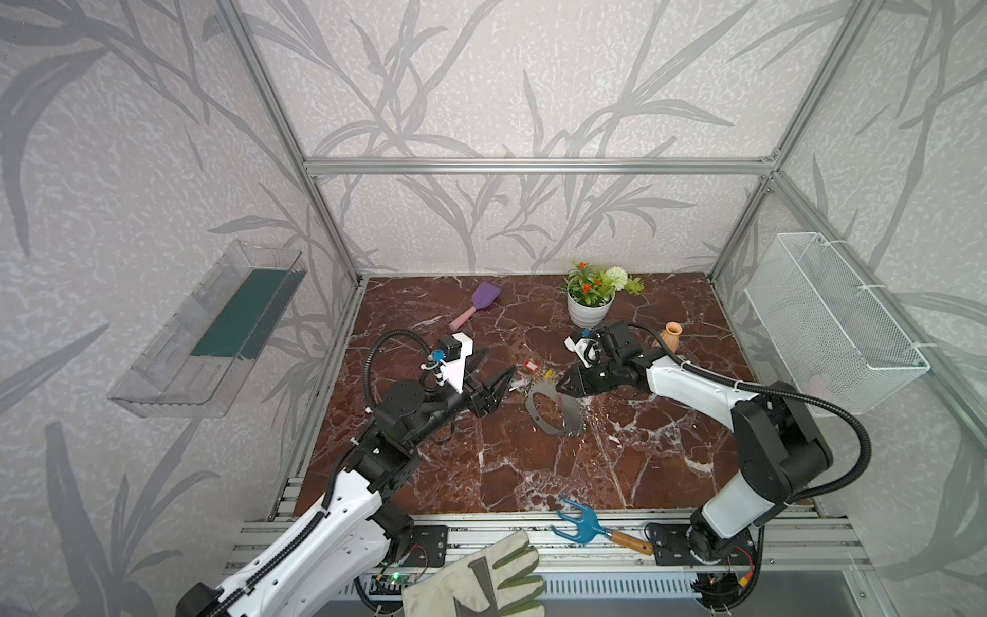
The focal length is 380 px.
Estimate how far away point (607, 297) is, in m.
1.049
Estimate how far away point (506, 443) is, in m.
0.888
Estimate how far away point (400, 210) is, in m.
1.081
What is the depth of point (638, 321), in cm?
111.5
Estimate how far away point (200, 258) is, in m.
0.680
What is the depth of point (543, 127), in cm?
91.3
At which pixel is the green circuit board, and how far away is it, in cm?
(393, 582), 71.8 cm
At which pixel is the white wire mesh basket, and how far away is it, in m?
(839, 361), 0.777 m
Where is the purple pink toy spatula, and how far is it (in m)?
(486, 294), 1.175 m
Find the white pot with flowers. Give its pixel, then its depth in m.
(590, 294), 0.995 m
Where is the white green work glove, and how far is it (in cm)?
(500, 580), 71.0 cm
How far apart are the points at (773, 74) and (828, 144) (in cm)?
19.3
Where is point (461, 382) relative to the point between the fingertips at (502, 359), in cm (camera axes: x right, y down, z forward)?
-6.1, 2.7, -8.3
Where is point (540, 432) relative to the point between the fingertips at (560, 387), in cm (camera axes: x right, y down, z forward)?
-4.7, 11.0, 1.7
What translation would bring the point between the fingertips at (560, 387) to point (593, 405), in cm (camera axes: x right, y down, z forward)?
8.9, 5.8, 6.2
